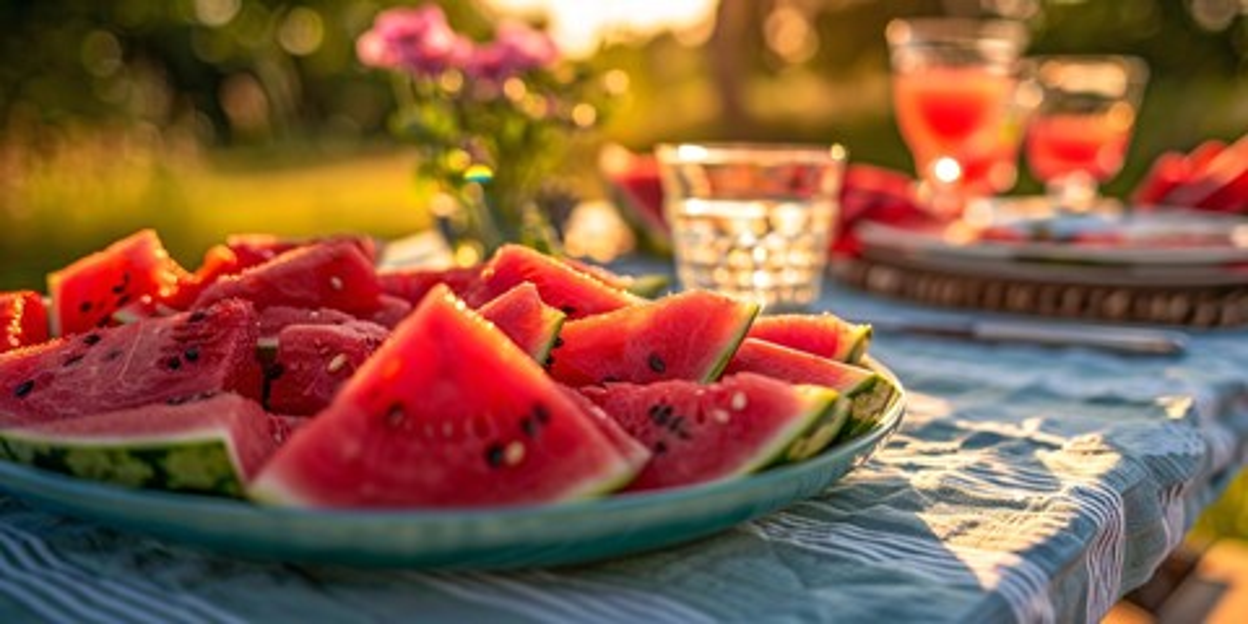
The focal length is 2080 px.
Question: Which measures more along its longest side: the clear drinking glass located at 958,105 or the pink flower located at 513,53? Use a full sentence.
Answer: By real-world size, the winner out of the clear drinking glass located at 958,105 and the pink flower located at 513,53 is the clear drinking glass.

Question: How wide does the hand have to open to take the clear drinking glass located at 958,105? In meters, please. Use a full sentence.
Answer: The width across the clear drinking glass located at 958,105 works out to 0.09 metres.

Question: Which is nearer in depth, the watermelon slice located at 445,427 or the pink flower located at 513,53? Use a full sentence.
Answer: Of the watermelon slice located at 445,427 and the pink flower located at 513,53, the one in front from the camera's view is the watermelon slice.

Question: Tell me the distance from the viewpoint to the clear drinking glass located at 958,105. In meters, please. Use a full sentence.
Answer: The picture puts the clear drinking glass located at 958,105 at a depth of 1.52 metres.

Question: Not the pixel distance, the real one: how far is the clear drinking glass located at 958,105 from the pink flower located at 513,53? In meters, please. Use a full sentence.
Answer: The distance from the clear drinking glass located at 958,105 to the pink flower located at 513,53 is 0.35 metres.

